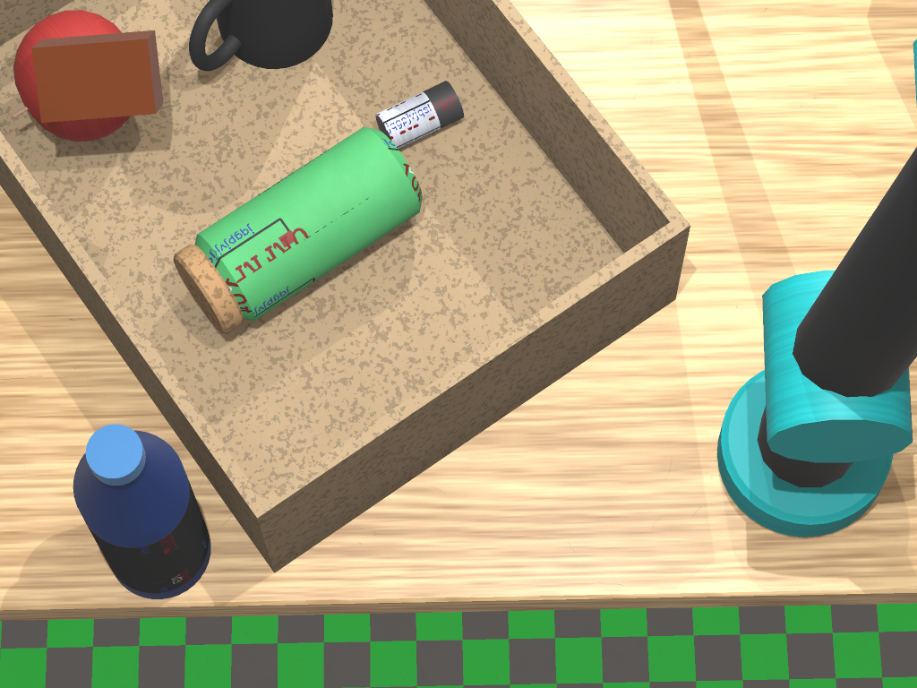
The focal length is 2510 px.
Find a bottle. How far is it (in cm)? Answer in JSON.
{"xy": [141, 511], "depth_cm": 135.0}
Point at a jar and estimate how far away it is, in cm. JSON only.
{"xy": [299, 229], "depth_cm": 150.2}
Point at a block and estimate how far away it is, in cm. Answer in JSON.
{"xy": [98, 76], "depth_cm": 148.5}
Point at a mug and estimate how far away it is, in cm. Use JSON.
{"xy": [261, 31], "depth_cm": 155.7}
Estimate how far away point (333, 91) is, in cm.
160.0
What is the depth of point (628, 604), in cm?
150.5
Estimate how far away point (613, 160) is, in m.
1.47
